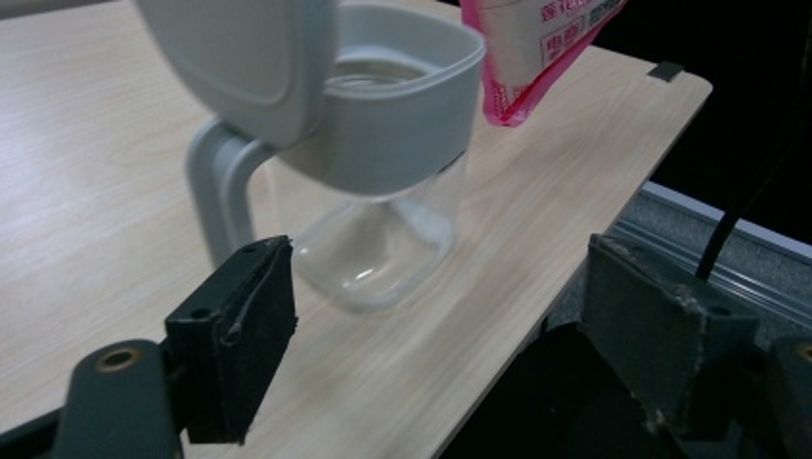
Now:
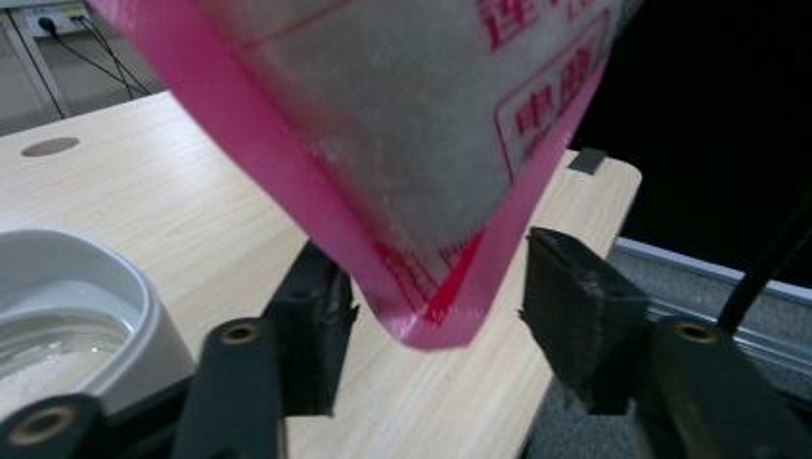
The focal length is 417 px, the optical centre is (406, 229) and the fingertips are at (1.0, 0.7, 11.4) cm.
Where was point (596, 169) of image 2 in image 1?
[673, 78]
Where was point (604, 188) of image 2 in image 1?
[676, 94]
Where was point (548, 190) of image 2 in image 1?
[628, 89]
